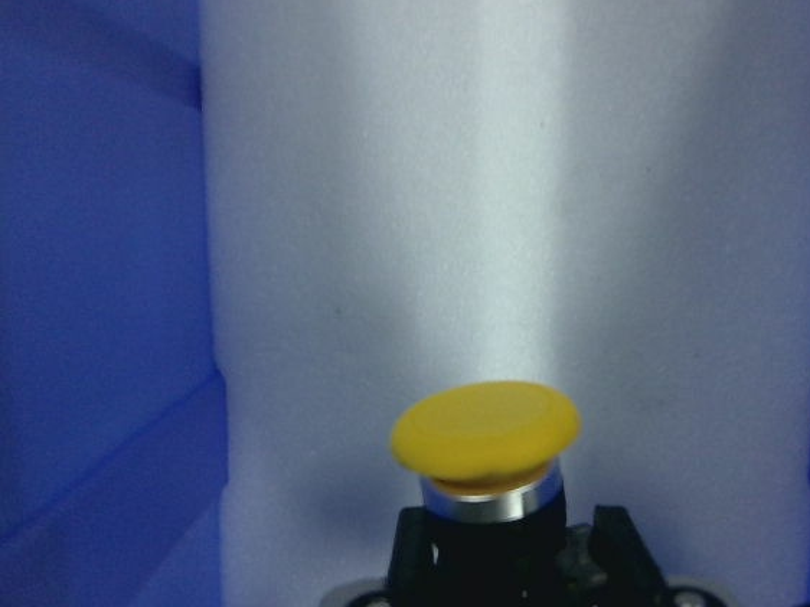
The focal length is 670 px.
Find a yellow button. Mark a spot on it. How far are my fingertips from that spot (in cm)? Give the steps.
Where the fingertips would meet: pixel (513, 548), depth ≈ 16.0 cm
Yellow button: pixel (487, 433), depth ≈ 14.3 cm
Forward = object depth - fingertip depth = 14.3 - 16.0 = -1.7 cm
Right of the fingertips ≈ -0.7 cm
Down from the fingertips ≈ -3.1 cm
Straight-line distance = √(forward² + right² + down²) = √((-1.7)² + (-0.7)² + (-3.1)²) = 3.6 cm
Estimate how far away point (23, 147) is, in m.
0.106
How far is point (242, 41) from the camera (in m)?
0.176
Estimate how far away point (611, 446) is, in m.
0.197
